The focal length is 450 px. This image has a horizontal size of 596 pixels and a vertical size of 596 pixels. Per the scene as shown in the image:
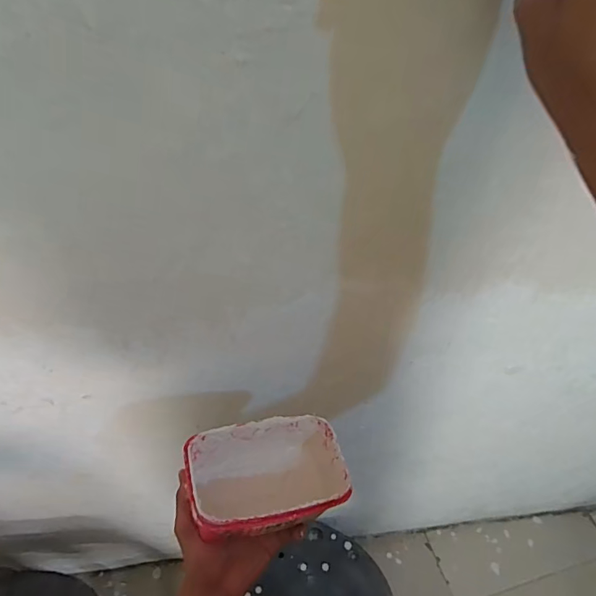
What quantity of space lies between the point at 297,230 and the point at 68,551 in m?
1.193

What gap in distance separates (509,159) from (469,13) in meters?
0.125

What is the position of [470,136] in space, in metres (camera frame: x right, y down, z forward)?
(0.132, -0.121, 0.367)

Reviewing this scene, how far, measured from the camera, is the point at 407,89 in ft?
1.108

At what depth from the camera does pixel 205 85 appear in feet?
1.014

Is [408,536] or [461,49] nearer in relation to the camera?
[461,49]

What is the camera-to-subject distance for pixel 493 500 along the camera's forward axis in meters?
1.339

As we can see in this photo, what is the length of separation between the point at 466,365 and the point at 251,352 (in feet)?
1.055

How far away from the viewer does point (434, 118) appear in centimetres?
35.6

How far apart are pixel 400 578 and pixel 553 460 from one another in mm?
653

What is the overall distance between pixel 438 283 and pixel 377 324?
88 mm

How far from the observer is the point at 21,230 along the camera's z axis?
36.3 centimetres

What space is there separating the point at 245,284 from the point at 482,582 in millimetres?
1484

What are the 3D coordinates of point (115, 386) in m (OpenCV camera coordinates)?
(-0.225, 0.111, 0.541)

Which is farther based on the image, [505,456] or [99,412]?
[505,456]

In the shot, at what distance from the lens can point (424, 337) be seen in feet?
1.914

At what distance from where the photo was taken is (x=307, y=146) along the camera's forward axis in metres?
0.355

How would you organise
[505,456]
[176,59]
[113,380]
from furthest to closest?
[505,456], [113,380], [176,59]

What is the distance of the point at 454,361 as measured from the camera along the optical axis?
64.2 centimetres

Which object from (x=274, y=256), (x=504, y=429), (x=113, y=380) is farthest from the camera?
(x=504, y=429)

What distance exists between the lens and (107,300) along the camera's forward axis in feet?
1.477

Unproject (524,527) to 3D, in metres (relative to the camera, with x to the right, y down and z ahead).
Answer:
(0.790, 0.807, 1.519)

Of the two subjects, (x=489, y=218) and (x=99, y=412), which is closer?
(x=489, y=218)
